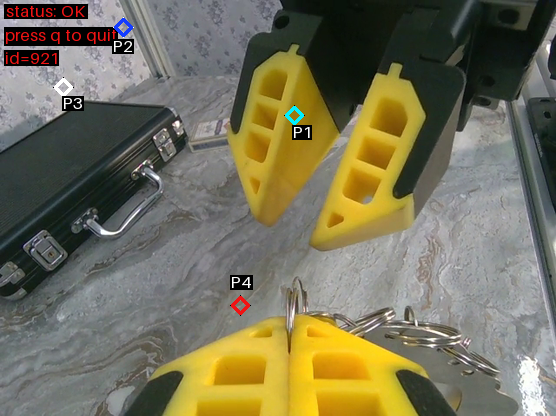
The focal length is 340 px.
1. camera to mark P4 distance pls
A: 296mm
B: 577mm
A
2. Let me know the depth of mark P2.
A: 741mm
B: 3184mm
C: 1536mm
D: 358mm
A
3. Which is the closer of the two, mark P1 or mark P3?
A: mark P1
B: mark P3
A
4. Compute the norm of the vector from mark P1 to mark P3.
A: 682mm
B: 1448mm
A
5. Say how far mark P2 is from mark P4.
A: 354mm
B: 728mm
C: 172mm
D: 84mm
B
